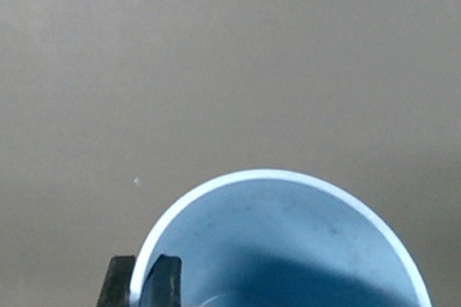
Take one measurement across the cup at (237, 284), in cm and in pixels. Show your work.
Physical span ~ 8.2 cm
Opposite edges: (131, 282), (427, 289)
Span in pixels = sqrt((427 - 131)**2 + (289 - 282)**2) = 296 px
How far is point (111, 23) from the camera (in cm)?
52.9
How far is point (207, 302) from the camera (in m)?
0.215
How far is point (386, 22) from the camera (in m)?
0.491
